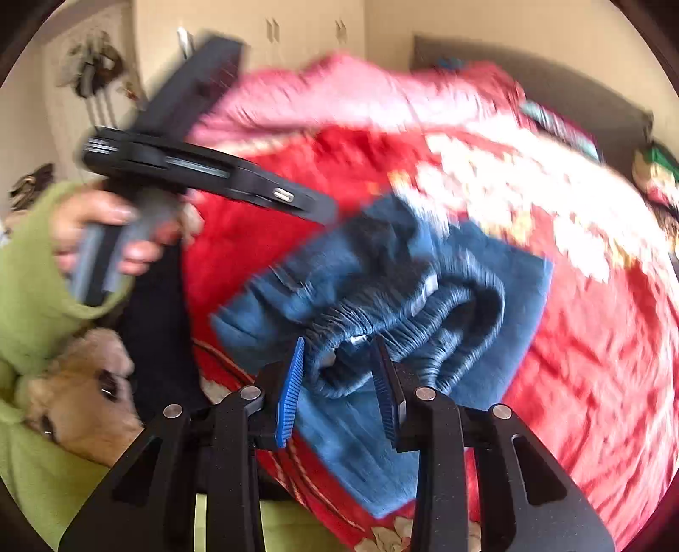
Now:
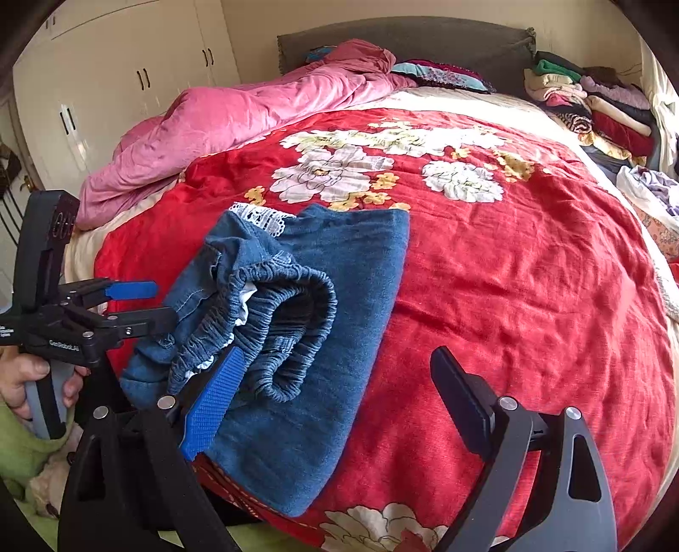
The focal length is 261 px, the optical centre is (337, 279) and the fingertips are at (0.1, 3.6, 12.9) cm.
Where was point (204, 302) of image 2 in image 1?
[357, 272]
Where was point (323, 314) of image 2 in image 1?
[487, 325]
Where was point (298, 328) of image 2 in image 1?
[456, 331]
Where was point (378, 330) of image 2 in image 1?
[518, 360]
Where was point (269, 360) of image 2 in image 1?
[437, 351]
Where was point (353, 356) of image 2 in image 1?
[498, 376]
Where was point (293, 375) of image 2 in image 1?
[449, 373]
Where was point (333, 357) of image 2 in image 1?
[479, 371]
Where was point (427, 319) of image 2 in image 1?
[549, 365]
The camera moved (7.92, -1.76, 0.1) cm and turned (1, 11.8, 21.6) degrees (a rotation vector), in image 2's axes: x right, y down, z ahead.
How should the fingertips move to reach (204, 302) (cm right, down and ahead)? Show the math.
Match in image 1: (357, 272)
Lens distortion: too large to triangulate
Depth by eye: about 17.5 cm
Right of the camera: about -9.8 cm
Down from the camera: about 1.7 cm
From the fingertips = (right, down, depth) - fingertips = (-9.8, 1.7, 17.5) - (0.1, 3.6, 12.9) = (-9.9, -1.9, 4.6) cm
Would closing now pinch that exact spot? no
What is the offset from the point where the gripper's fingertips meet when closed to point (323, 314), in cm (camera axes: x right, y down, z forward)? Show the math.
Match in image 1: (487, 325)
Lens distortion: too large to triangulate
Depth by eye: about 15.4 cm
Right of the camera = (x - centre x) * depth / focal length = (323 - 337) * 15.4 / 261 = -0.8 cm
Down from the camera = (y - centre y) * depth / focal length = (314 - 279) * 15.4 / 261 = 2.1 cm
From the fingertips = (right, down, depth) - fingertips = (-0.8, 2.1, 15.4) - (0.1, 3.6, 12.9) = (-0.9, -1.5, 2.5) cm
Would closing now pinch that exact spot? no
